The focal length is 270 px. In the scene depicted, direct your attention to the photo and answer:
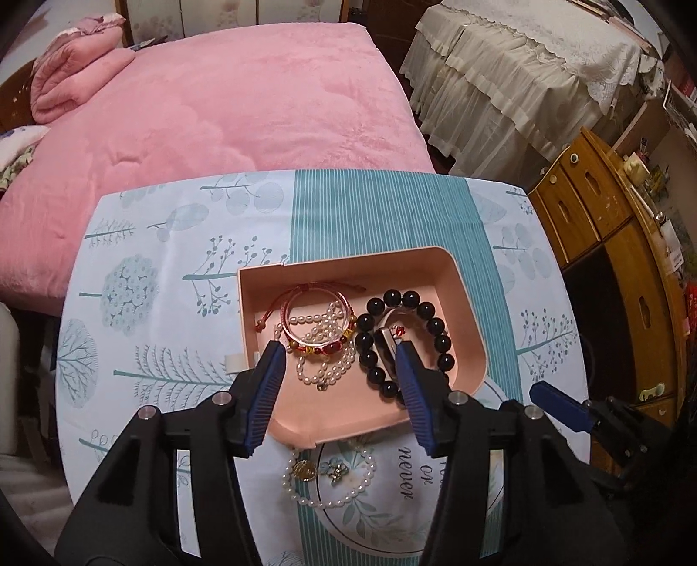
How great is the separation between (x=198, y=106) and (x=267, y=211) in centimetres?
59.1

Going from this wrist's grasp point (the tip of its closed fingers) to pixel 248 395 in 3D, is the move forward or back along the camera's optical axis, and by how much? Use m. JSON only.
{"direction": "back", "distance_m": 0.050}

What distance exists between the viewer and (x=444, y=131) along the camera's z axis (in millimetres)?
1207

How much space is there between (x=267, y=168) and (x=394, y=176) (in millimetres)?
276

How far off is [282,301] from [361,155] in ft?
1.306

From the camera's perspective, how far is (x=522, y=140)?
73.6 centimetres

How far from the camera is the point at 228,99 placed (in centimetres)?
58.0

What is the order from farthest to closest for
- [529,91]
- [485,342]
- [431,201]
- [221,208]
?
[529,91] > [431,201] > [221,208] > [485,342]

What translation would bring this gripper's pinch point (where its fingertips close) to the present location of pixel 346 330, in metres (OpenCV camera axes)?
(0.004, 0.011, 0.085)

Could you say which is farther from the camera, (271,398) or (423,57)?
(423,57)

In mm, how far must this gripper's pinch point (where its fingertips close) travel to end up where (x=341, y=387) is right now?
95

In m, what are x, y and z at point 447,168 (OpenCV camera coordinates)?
(0.563, -0.567, 1.278)

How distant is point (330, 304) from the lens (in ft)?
0.767

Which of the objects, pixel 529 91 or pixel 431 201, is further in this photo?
pixel 529 91

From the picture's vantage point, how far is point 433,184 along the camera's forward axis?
0.319 m

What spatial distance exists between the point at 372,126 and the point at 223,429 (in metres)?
0.635

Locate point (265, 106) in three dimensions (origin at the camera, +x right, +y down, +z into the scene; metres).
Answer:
(-0.195, -0.430, 0.567)

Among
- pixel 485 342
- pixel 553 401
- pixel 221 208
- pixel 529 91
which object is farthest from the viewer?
pixel 529 91

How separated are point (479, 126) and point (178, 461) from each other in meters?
1.367

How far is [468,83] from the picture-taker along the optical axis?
928 mm

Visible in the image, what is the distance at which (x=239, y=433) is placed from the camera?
66 mm

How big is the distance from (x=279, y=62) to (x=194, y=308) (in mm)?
937

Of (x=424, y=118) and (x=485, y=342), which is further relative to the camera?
(x=424, y=118)

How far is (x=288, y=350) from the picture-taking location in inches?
8.30

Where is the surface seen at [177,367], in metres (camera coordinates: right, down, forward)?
(-0.146, 0.082, 0.194)

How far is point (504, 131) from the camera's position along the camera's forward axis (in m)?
0.802

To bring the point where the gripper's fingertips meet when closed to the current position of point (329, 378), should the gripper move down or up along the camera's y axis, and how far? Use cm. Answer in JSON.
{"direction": "down", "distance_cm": 4.9}
